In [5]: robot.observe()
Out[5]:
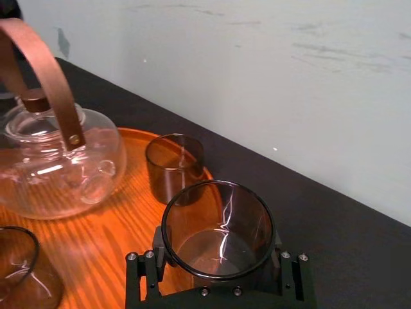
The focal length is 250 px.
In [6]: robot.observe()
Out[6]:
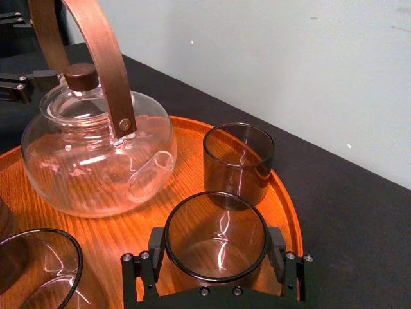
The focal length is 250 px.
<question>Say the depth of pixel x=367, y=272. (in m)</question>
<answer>0.204</answer>
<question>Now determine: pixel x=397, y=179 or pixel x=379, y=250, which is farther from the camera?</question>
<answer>pixel x=397, y=179</answer>
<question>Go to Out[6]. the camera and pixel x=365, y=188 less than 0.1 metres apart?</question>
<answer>Nope</answer>
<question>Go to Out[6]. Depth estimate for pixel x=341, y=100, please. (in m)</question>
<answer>0.300</answer>
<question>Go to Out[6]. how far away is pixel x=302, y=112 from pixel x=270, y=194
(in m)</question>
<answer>0.143</answer>
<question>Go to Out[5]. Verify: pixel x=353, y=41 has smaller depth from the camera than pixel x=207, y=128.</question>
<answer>Yep</answer>
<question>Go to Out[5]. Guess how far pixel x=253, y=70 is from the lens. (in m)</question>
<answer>0.347</answer>
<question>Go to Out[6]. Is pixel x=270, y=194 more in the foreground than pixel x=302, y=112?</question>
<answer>Yep</answer>
